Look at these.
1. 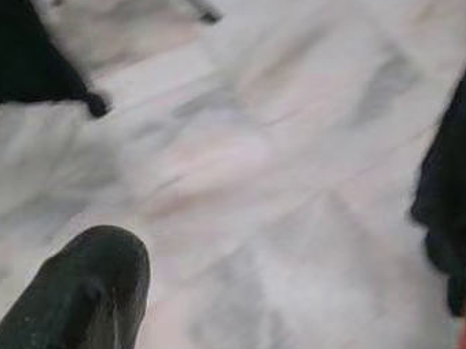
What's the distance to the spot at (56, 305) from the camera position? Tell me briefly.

The spot at (56, 305) sits about 0.069 meters away.

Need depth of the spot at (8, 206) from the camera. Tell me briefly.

Roughly 1.100 meters.

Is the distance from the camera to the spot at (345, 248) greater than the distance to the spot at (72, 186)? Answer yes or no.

no

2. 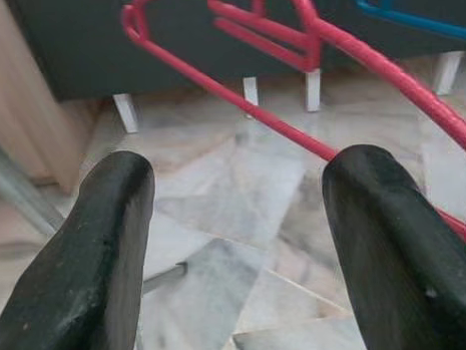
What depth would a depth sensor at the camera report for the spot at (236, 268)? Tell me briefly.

Maybe 0.903 meters.

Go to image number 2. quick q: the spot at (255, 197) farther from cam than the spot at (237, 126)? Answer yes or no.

no

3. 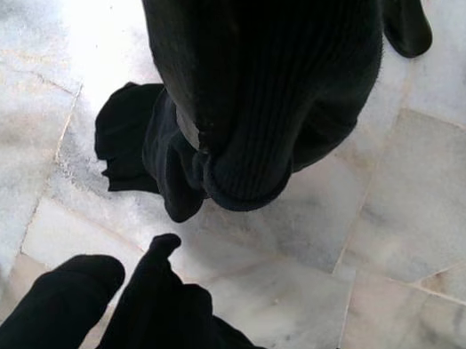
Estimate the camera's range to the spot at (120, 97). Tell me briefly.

About 0.572 meters.

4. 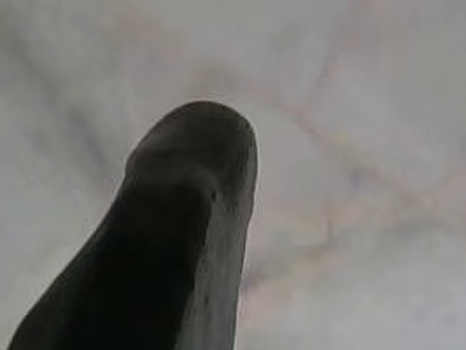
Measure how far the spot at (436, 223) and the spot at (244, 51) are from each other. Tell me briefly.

Roughly 0.230 meters in a straight line.

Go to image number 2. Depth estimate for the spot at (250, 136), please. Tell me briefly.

It's about 1.214 meters away.

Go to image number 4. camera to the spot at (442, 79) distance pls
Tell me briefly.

0.579 meters, roughly.

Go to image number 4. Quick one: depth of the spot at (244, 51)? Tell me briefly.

Depth: 0.632 meters.

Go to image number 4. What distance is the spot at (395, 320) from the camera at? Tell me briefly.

I'd say 0.655 meters.

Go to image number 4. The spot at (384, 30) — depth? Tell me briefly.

Roughly 0.585 meters from the viewpoint.

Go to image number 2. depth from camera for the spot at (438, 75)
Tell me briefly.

1.200 meters, roughly.

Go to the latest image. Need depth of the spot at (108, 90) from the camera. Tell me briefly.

Approximately 0.691 meters.

